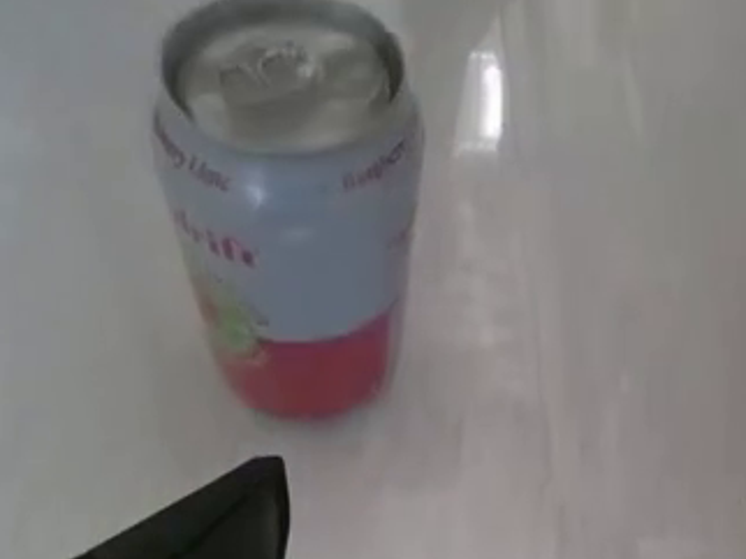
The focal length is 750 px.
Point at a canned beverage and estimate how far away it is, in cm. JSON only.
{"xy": [286, 107], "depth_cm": 16.1}
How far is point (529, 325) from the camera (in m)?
0.287
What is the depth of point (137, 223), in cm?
28.8
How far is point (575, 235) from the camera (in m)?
0.313
